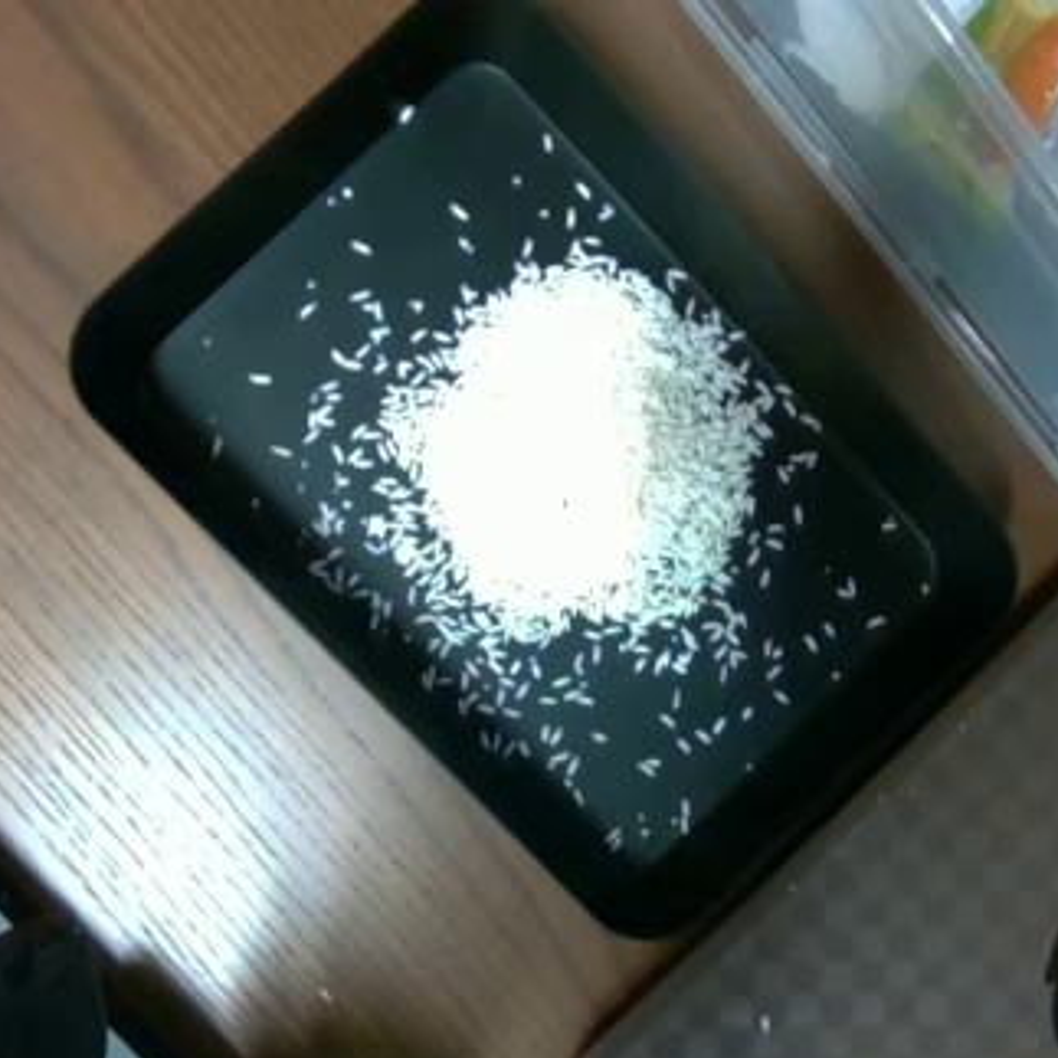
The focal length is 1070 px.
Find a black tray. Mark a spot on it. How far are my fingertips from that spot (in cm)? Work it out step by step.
Where the fingertips would meet: at (562, 967), depth ≈ 9.5 cm
Black tray: at (456, 119), depth ≈ 36.2 cm
Forward = object depth - fingertip depth = 36.2 - 9.5 = 26.7 cm
Right of the fingertips ≈ -3.9 cm
Down from the fingertips ≈ -19.5 cm
Distance = sqrt(forward^2 + right^2 + down^2) = sqrt(26.7^2 + (-3.9)^2 + (-19.5)^2) = 33.3 cm
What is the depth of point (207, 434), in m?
0.359
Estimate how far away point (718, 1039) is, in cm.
38.8
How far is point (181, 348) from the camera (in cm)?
35.7
